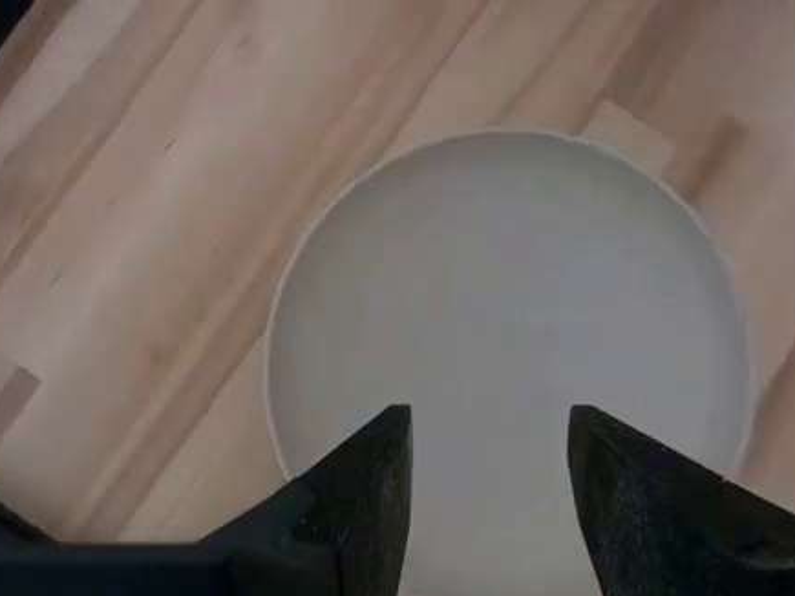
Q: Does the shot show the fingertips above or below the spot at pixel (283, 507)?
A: Above.
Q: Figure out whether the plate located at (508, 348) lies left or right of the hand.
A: Right.
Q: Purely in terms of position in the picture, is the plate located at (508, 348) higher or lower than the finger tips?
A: Higher.
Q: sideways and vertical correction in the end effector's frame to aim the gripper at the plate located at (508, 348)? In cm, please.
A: Right: 1.8 cm; down: 4.3 cm.
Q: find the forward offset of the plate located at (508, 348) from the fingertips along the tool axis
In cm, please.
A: 15.5 cm.
